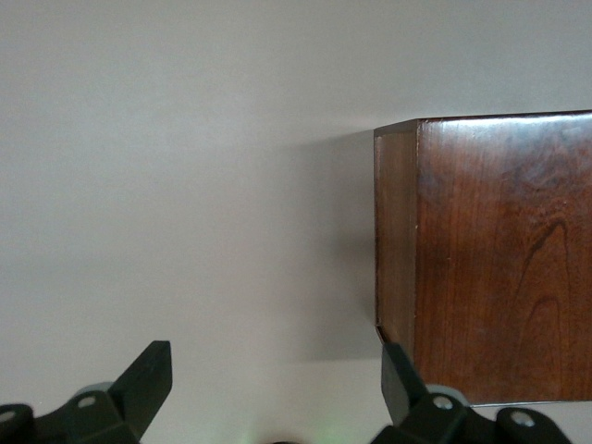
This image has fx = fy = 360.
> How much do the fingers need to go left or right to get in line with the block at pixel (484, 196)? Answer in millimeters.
Close to 209 mm right.
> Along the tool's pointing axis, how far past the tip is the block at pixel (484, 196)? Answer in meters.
0.227 m along the approach axis.
